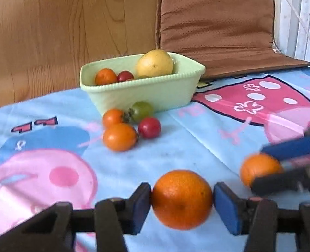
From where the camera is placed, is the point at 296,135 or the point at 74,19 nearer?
the point at 296,135

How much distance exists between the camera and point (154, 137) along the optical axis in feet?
0.893

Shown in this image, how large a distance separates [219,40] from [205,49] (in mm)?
48

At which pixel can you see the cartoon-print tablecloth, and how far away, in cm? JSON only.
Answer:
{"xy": [18, 175], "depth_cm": 23.0}

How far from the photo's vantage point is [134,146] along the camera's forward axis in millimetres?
265

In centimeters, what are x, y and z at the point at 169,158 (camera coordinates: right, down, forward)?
(1.4, 3.2, 24.4)

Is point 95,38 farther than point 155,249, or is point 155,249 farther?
point 95,38

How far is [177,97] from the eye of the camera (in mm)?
326

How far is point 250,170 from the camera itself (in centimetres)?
17.0

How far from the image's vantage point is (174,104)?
0.333 metres

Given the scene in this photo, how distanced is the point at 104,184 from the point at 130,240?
0.067 metres

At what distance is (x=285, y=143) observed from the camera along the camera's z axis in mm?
184

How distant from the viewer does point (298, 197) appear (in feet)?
0.591

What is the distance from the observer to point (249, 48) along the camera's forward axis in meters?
0.606

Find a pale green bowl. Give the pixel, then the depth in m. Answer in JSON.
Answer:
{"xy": [144, 95], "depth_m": 0.306}

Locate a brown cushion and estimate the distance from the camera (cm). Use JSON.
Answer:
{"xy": [216, 22], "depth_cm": 55.0}

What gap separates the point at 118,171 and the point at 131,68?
25.8 centimetres

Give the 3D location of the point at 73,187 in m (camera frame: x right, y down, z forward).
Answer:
(-0.078, 0.057, 0.215)

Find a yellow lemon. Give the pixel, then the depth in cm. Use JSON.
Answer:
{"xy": [155, 62], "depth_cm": 38.6}

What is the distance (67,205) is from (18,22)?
1.488 ft

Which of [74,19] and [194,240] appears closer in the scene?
[194,240]
